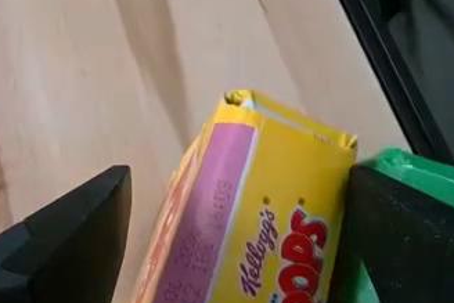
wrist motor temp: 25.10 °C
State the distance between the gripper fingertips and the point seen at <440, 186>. 4.7 cm
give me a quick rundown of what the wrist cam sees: A yellow Kellogg's package with a purple strip sits between two dark gripper fingers. Behind it is a light wood-look surface, with something green by the right finger. A black edge runs along the upper right.
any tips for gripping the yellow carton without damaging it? Close the jaws gently on its sides, since thin packaging like that can crush under too much force.
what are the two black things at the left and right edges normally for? They're gripper fingers, used to grasp and hold objects.
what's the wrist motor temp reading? 25.10 °C
